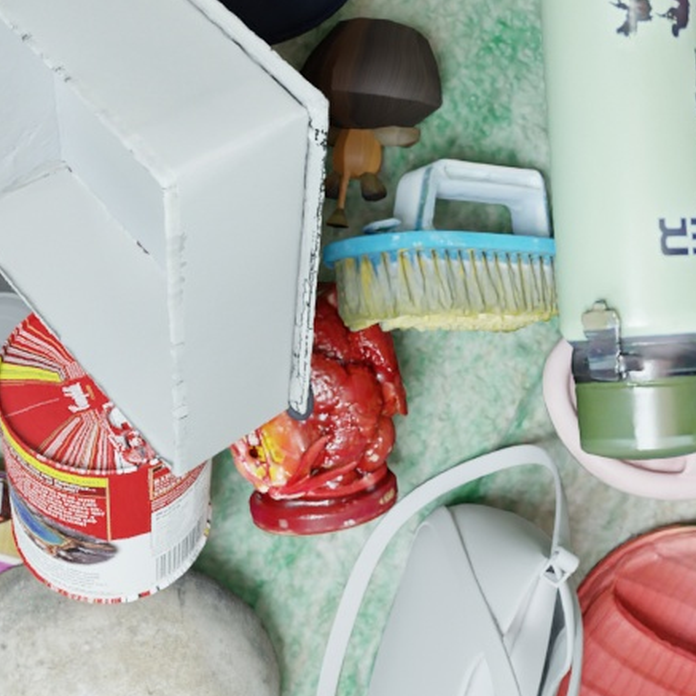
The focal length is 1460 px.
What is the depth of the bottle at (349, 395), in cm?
66.5
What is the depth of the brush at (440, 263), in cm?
65.9
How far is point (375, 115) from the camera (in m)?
0.648
